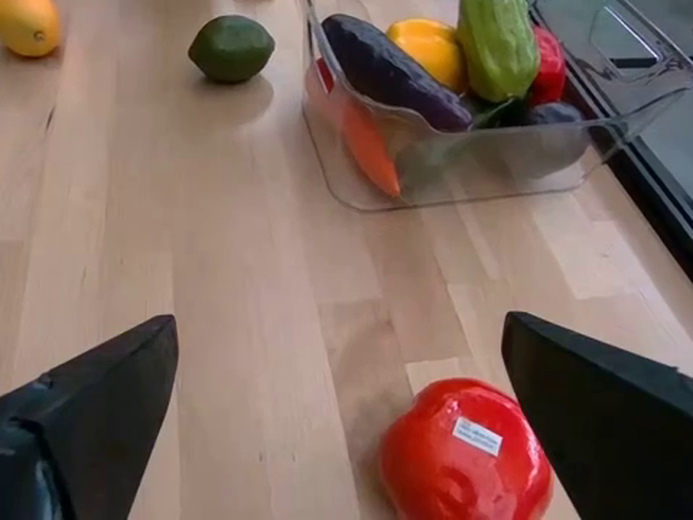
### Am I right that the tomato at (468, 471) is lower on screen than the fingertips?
Yes.

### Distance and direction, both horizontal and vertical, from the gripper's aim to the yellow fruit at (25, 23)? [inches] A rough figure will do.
Shift 9 inches left and 4 inches up.

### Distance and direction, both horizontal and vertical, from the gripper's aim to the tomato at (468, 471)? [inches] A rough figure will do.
Shift 3 inches right and 4 inches down.

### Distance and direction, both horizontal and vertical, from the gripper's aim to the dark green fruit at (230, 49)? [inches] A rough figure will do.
Shift 2 inches left and 3 inches up.

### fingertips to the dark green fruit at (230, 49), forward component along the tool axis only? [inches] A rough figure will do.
Roughly 13 inches.

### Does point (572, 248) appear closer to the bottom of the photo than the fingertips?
No.

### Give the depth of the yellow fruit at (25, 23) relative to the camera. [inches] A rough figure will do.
Somewhere near 16 inches.

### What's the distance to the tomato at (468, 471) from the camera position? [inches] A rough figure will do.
The tomato at (468, 471) sits about 8 inches away.

